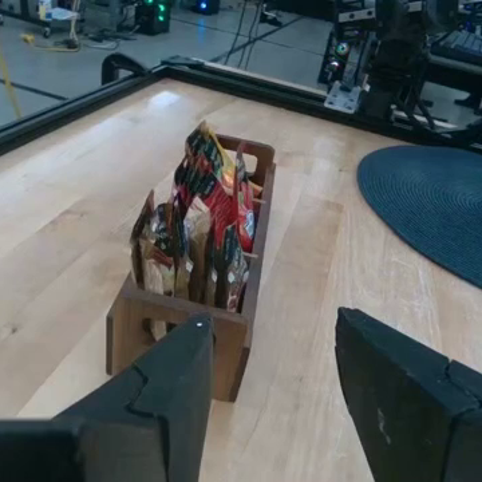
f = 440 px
From the lens, the wooden tray at x=139, y=305 is about 22 centimeters away.
To bring the tool in line with the wooden tray at x=139, y=305, nudge it left.
